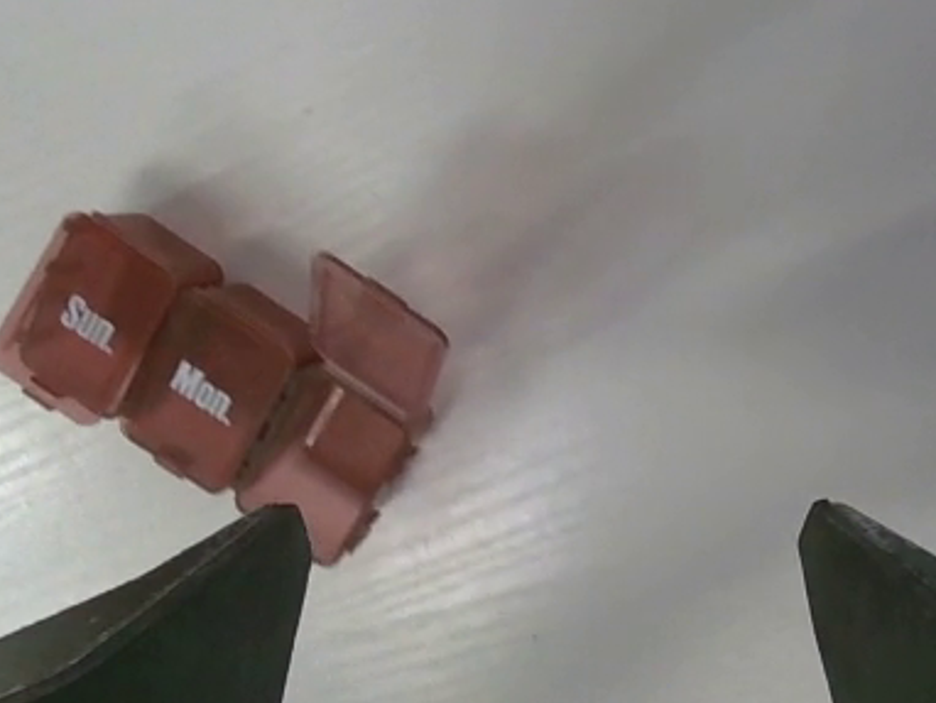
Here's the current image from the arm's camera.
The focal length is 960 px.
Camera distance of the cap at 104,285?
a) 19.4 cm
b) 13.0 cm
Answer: a) 19.4 cm
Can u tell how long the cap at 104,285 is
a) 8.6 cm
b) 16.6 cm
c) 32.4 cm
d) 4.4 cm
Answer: d) 4.4 cm
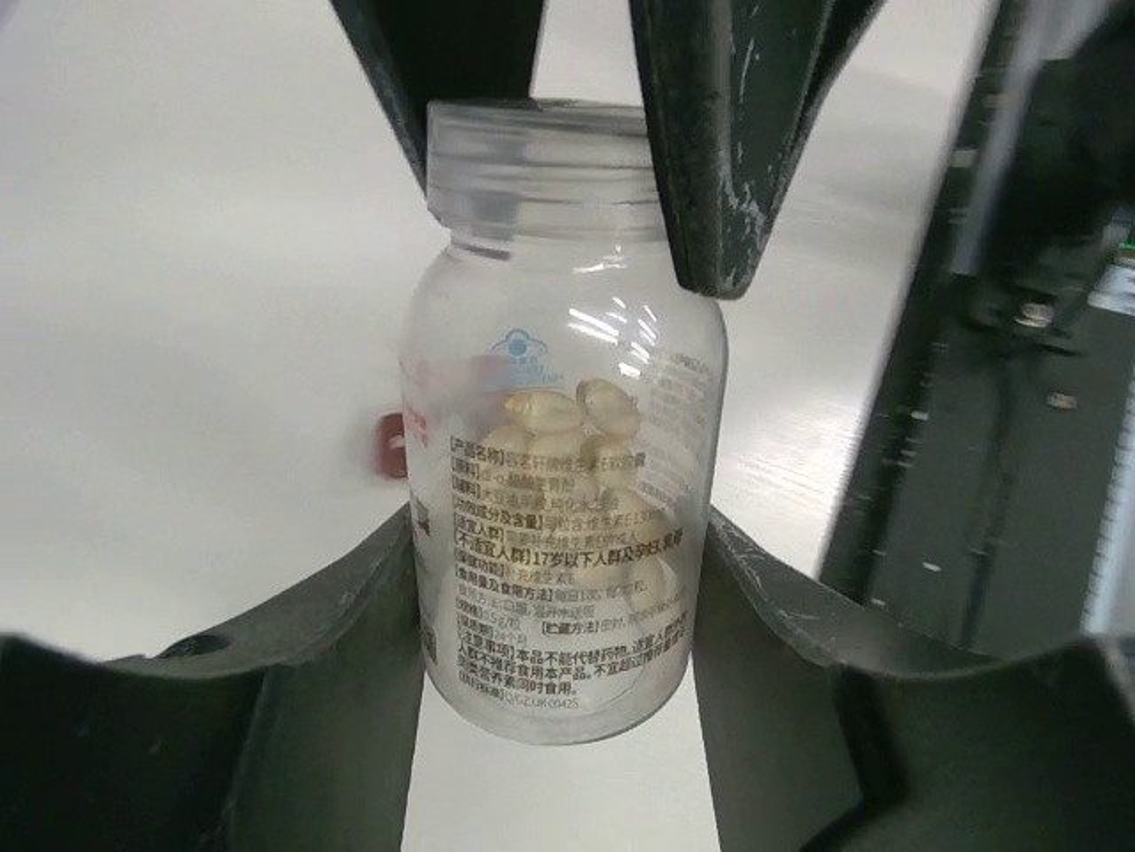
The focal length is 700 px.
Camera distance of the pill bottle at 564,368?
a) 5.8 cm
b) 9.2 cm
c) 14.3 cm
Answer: b) 9.2 cm
